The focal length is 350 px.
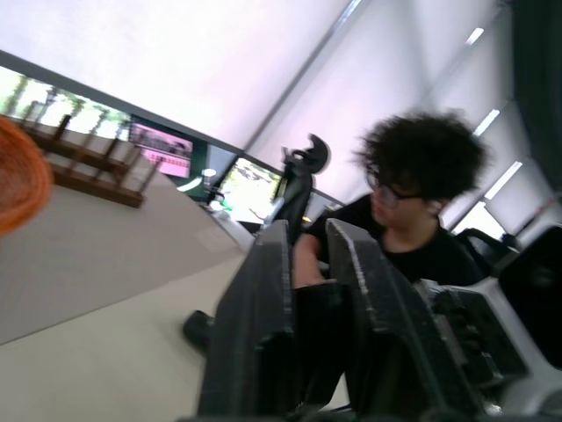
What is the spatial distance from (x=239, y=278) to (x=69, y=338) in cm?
29.5

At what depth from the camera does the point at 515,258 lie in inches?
6.33

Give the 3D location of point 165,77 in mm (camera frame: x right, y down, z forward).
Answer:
(-304, -349, 909)

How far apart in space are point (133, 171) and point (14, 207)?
28.0 centimetres

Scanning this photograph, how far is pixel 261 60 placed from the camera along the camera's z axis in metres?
1.161

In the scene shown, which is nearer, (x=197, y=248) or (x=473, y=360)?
(x=473, y=360)

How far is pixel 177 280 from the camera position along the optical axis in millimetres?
455

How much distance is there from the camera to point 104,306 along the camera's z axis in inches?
13.54

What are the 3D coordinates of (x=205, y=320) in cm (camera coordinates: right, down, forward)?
(-8.7, 12.8, 39.9)

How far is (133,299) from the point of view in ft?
1.238

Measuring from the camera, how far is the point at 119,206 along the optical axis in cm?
52.4

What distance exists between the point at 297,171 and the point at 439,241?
404 mm

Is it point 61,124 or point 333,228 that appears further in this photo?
point 61,124

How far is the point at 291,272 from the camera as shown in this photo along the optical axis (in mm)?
73

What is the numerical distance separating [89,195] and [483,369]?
514mm

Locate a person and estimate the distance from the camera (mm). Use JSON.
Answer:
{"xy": [413, 202], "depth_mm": 793}

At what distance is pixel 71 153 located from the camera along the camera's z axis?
487 millimetres
